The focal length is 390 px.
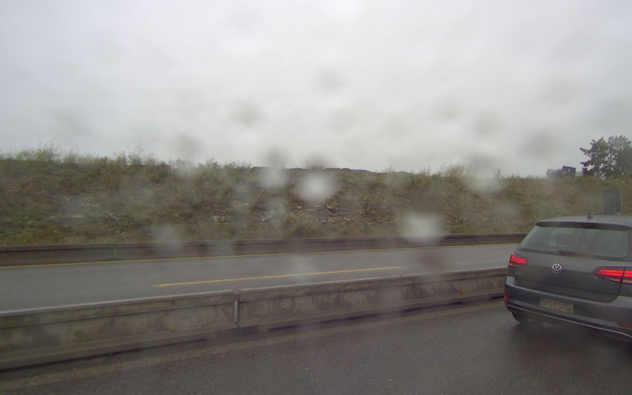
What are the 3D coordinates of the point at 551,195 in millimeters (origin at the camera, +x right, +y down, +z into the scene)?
(22648, -164, 36788)

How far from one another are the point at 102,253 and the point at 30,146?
12484mm

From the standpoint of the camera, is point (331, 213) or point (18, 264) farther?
point (331, 213)

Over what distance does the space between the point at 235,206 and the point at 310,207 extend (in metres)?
4.50

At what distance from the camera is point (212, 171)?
75.4 feet

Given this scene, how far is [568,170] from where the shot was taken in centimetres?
4555

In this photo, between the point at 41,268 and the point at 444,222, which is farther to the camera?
the point at 444,222

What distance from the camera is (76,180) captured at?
741 inches

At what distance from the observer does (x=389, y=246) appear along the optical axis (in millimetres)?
14680

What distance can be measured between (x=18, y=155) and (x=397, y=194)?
2154cm

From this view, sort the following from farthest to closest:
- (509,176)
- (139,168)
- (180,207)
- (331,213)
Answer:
(509,176) > (331,213) > (139,168) > (180,207)

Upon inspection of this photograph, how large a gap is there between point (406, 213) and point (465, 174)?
11.6 meters

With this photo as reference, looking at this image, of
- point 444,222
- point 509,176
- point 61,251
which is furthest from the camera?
point 509,176

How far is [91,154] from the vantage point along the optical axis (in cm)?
2039

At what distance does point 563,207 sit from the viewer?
34.9 meters

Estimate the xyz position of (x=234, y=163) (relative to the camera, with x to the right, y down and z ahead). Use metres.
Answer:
(-5.08, -2.03, 24.73)

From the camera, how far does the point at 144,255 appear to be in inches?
435

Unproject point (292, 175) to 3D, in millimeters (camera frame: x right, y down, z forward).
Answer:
(-1523, -1368, 25666)

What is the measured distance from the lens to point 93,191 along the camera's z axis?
18.5 m

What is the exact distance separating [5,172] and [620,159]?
310 ft

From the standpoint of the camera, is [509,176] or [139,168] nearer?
[139,168]

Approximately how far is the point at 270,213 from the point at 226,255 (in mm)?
9556

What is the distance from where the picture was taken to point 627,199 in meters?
42.3
